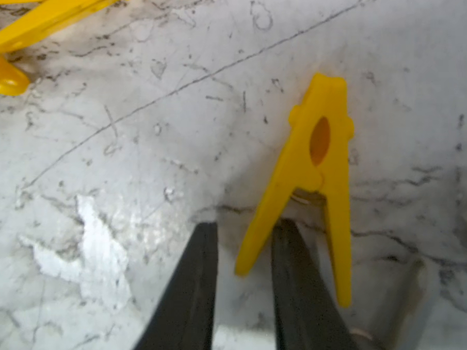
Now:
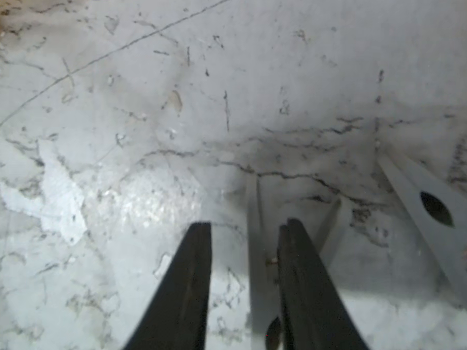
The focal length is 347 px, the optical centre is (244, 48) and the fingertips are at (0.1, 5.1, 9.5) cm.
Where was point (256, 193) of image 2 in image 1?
[323, 253]
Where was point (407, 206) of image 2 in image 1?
out of view
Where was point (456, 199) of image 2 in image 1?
out of view
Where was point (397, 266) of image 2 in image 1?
out of view
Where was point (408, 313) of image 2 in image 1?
out of view
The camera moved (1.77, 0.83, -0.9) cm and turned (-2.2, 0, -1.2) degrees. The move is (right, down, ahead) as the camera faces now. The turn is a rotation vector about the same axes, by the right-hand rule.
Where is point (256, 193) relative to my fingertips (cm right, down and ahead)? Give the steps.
Same point in image 1: (323, 253)
Lens distortion: small
With the camera's turn undone = (323, 253) rotated by (2.2, 0, 1.2) degrees = (317, 237)
Disparity in x = 317 - 256 = 61 px
Pixels from centre = 317 - 244 = 73 px
Depth = (focal length · move right - pixels from centre · move ahead) / disparity = (347 · 1.77 - 73 · (-0.9)) / 61 = (614.19 - (-65.7)) / 61 = 679.89 / 61 = 11.1 cm
Right of the camera ≈ 0.4 cm
Down from the camera ≈ 4.3 cm
Offset = (right, down, depth) - fingertips = (0.4, 4.3, 11.1) - (0.1, 5.1, 9.5) = (0.3, -0.8, 1.6) cm
Between the fingers? no
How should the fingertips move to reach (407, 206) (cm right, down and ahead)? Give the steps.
Same point in image 1: out of view, so can't triangulate
Estimated depth ≈ 9.3 cm
Right of the camera ≈ 4.4 cm
Down from the camera ≈ 4.0 cm
Offset = (right, down, depth) - fingertips = (4.4, 4.0, 9.3) - (0.1, 5.1, 9.5) = (4.3, -1.1, -0.2) cm
Between the fingers? maybe
